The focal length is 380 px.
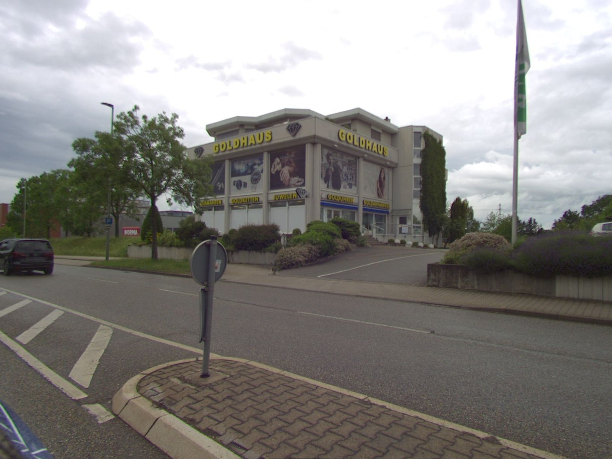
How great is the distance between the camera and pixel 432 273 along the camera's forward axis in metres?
14.5

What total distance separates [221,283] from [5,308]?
281 inches

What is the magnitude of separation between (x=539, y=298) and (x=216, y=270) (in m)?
13.9

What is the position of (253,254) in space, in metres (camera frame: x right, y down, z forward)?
(-3.45, 1.63, 25.34)

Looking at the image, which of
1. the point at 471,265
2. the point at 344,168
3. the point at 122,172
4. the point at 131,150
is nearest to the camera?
the point at 471,265

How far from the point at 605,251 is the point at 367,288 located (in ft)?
20.5

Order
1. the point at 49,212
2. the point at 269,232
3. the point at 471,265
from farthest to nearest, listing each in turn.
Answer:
1. the point at 49,212
2. the point at 269,232
3. the point at 471,265

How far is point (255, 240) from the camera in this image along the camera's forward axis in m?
25.2

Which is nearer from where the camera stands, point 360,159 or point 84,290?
point 84,290

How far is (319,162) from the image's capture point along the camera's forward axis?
2981cm

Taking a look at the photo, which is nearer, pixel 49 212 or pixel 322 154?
pixel 322 154

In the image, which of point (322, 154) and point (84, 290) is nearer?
point (84, 290)

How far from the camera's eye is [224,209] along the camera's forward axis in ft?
119

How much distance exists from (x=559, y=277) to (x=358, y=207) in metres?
24.8

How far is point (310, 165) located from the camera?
29.6m

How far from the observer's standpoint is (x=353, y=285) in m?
13.0

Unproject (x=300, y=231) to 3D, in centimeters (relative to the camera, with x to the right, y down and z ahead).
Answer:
(-39, 11, 2579)

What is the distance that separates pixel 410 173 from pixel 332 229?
17.6 m

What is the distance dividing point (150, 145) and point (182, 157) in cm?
332

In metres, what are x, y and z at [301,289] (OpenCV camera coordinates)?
(-0.14, 1.93, 12.63)

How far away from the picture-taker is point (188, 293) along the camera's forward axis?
1114cm

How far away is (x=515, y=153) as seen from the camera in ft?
37.4

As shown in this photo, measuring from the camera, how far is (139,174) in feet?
68.9
